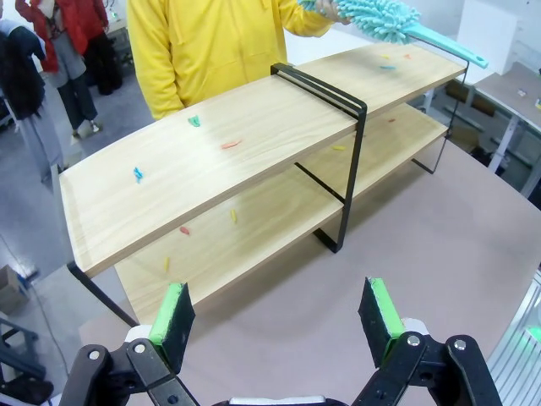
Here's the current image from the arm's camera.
Prompt: Which one is less deep in the scene, pixel <269, 252> or pixel <42, 280>?
Response: Pixel <269, 252>

Prompt: Give the depth of pixel <237, 357> relative to the camera. (Unit: centimeters)
Response: About 52.7 cm

Prompt: Camera-to-pixel <233, 270> range, in centimeters?
Response: About 47.4 cm

Prompt: Estimate the camera's range to pixel <376, 339>. (Unit: centimeters)
Response: About 10.8 cm

Prompt: Please compare pixel <217, 370> and pixel <82, 392> and say which is nearer to the camera.
Response: Pixel <82, 392>

Prompt: Could you work out the distance between pixel <233, 270> and pixel <269, 252>, in centimeters?
Response: About 6.4 cm

Prompt: need distance pixel <376, 339> to pixel <42, 280>
(Unit: centimeters)
Response: About 220.9 cm

